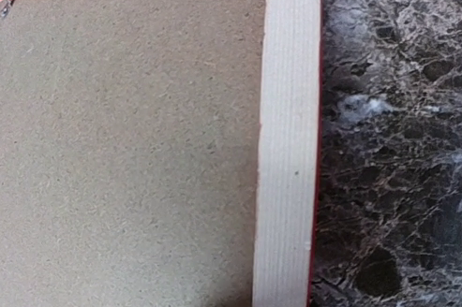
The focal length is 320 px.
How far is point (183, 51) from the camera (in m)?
0.105
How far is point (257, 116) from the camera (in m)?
0.102
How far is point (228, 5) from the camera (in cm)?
10.1
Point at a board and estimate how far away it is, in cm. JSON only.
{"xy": [290, 87], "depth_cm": 9.3}
